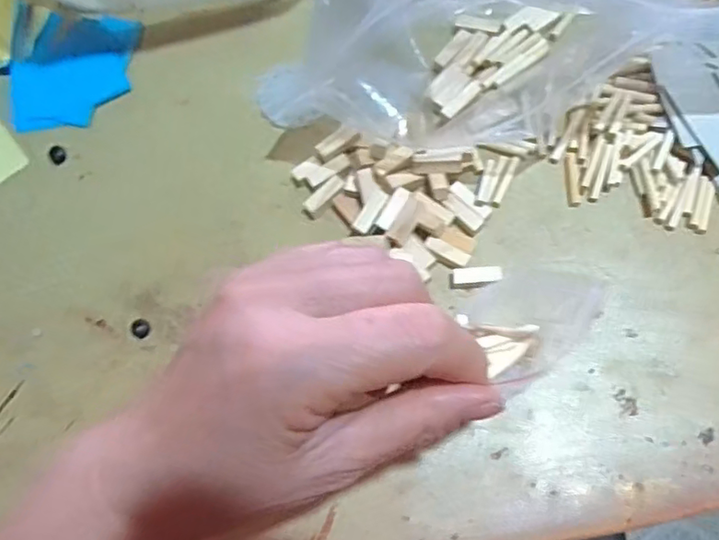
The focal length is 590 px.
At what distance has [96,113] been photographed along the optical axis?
373 millimetres

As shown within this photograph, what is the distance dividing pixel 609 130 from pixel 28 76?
336 mm

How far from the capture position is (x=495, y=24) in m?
0.356

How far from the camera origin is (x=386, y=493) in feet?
0.907

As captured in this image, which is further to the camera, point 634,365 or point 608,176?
point 608,176

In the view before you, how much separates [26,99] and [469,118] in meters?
0.258

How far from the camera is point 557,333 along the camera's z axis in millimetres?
296

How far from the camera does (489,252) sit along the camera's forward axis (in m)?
0.313

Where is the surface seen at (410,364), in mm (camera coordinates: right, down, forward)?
(15, 27, 163)

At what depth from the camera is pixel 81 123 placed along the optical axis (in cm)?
37.3

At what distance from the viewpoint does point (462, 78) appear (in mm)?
345

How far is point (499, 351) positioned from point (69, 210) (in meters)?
0.249

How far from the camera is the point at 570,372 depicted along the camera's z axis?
28.8 centimetres

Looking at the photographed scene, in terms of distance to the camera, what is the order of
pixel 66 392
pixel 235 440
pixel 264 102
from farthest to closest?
pixel 264 102 > pixel 66 392 > pixel 235 440

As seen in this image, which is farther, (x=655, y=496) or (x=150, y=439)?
(x=655, y=496)

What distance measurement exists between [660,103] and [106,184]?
310mm

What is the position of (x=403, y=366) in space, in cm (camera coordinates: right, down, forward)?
(1.3, 2.7, 16.3)

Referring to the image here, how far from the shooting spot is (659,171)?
31.3 cm

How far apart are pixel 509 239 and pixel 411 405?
0.162 m

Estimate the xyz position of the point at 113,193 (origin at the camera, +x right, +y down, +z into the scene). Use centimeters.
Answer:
(-13.4, -4.0, 35.0)

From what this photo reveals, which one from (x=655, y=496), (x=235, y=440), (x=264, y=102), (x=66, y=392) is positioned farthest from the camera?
(x=264, y=102)

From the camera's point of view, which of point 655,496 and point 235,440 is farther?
point 655,496

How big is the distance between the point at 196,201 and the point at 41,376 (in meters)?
0.121
